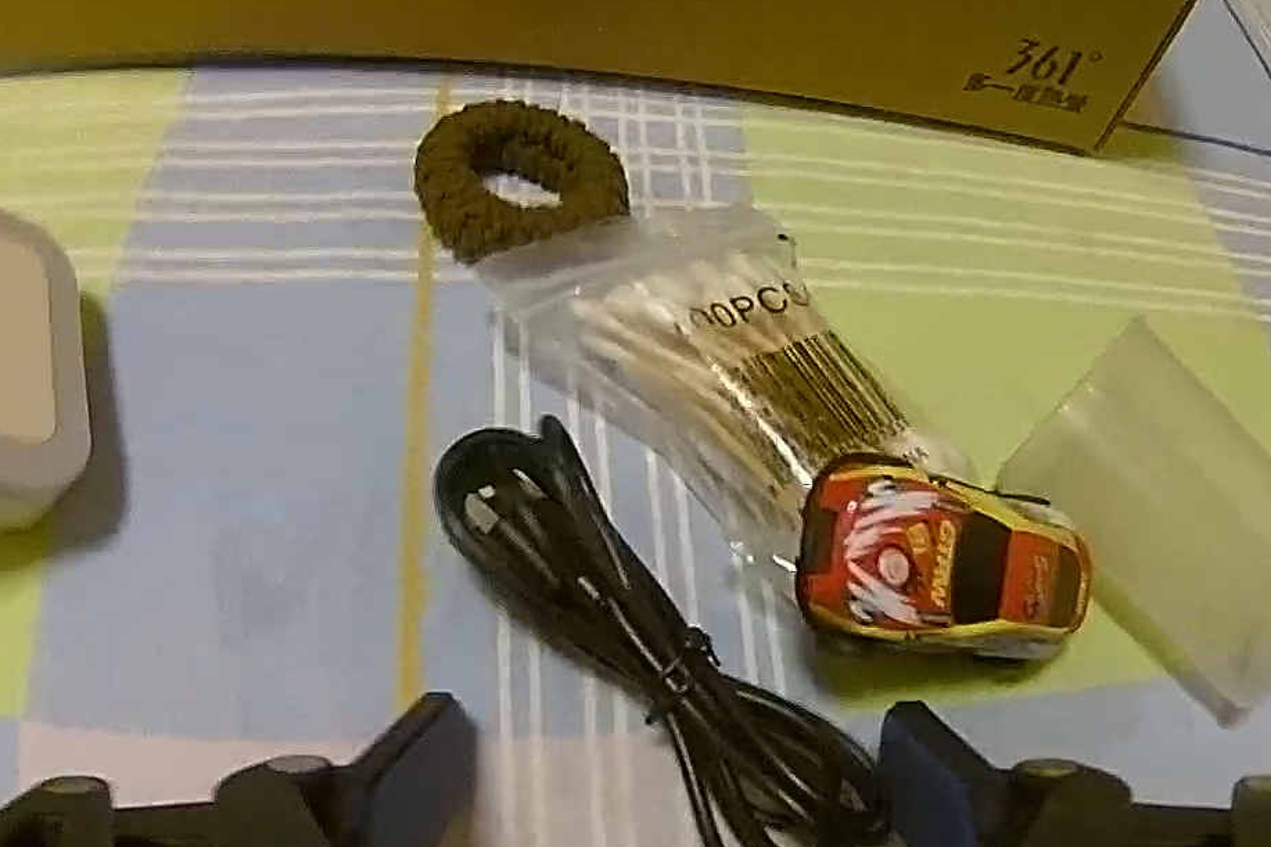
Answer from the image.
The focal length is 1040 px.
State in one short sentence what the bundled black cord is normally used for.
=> It is normally used to carry power or data between devices.
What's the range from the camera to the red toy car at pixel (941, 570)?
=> Approx. 160 mm
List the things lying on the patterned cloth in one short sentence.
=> There is a brown fuzzy ring, a clear bag of thin sticks with a barcode, a bundled black cable, a toy car, a translucent plastic pouch, a rounded pale object at the left edge and a brownish-yellow box at the back.
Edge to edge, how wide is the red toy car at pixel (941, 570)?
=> Approx. 28 mm
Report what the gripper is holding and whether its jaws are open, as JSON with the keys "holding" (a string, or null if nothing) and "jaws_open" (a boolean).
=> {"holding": null, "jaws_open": true}
